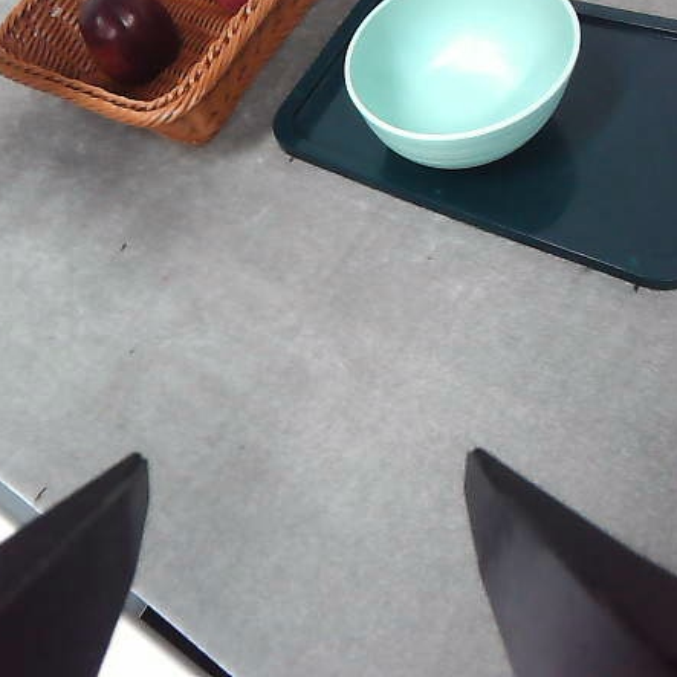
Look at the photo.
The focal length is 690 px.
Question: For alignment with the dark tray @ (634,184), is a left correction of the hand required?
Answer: No

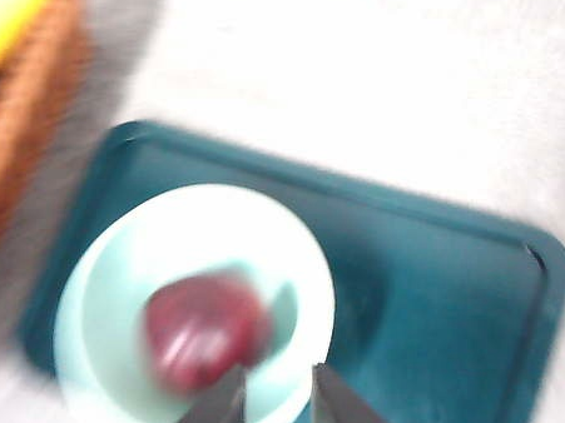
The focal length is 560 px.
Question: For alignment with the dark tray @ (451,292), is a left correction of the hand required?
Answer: No

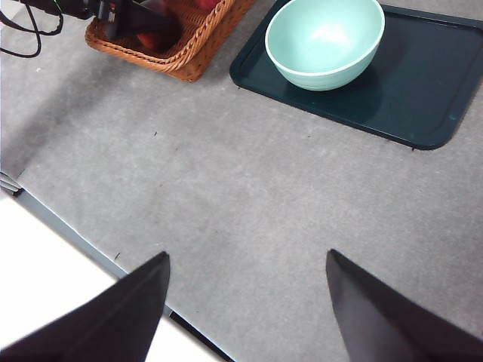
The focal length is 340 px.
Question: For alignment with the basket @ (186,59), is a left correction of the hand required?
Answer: Yes

